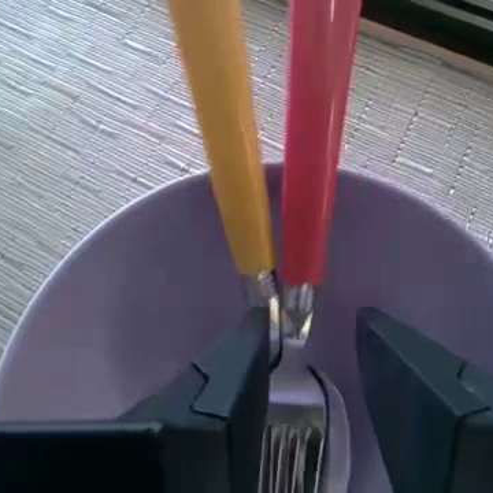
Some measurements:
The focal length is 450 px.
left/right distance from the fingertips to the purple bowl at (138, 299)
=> 5.6 centimetres to the left
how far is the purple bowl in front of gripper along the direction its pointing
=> about 3.6 centimetres
